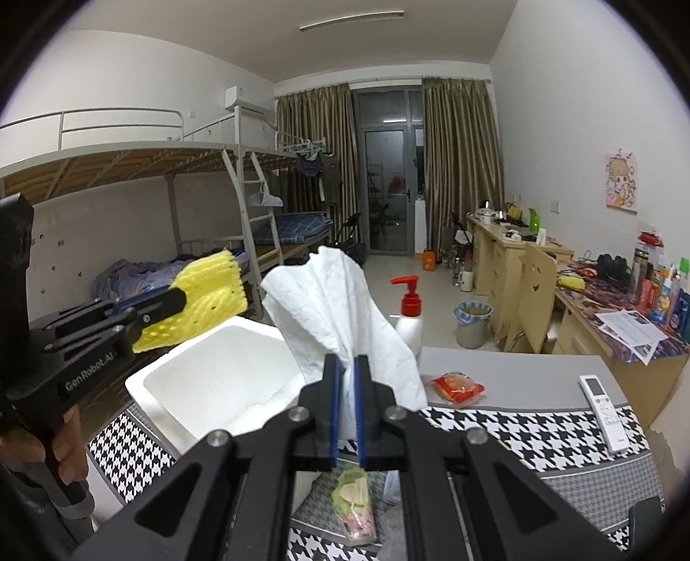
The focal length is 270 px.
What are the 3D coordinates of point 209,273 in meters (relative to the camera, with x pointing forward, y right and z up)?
(0.177, -0.100, 0.015)

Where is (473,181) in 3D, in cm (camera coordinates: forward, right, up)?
(298.1, 168.9, 149.6)

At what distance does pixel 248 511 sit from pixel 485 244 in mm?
2549

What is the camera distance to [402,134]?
3.200m

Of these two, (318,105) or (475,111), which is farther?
(318,105)

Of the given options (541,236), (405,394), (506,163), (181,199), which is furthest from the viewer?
(506,163)

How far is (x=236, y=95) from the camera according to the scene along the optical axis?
7.666 feet

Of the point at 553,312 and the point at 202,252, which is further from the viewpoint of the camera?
the point at 202,252

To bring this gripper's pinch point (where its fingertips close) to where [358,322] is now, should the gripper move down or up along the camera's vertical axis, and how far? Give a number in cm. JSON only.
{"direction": "up", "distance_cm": 2.2}

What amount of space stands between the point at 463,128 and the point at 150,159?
347.7cm

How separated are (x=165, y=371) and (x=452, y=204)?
11.824 ft

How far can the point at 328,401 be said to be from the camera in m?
0.089

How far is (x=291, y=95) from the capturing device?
3.196 m

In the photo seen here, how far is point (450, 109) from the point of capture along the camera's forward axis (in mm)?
2675

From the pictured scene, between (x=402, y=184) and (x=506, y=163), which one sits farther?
(x=402, y=184)

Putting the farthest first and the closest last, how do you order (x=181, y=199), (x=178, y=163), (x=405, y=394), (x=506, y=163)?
1. (x=506, y=163)
2. (x=181, y=199)
3. (x=178, y=163)
4. (x=405, y=394)

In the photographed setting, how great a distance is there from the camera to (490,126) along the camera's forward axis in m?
2.596

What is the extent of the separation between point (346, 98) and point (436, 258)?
8.575 feet

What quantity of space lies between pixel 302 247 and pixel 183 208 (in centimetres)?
140.4

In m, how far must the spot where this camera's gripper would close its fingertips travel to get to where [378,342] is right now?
0.022

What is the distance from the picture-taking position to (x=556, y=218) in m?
1.511

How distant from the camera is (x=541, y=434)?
0.262 metres

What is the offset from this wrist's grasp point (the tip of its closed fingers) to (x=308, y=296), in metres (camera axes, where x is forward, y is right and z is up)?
(0.011, -0.020, 0.036)

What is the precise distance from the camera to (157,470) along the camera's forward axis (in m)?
0.234

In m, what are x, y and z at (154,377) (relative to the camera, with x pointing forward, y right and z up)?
(0.211, -0.197, -0.085)

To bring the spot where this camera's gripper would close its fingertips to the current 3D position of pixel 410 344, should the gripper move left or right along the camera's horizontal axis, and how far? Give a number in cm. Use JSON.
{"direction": "right", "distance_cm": 8.2}

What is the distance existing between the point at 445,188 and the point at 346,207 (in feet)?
4.615
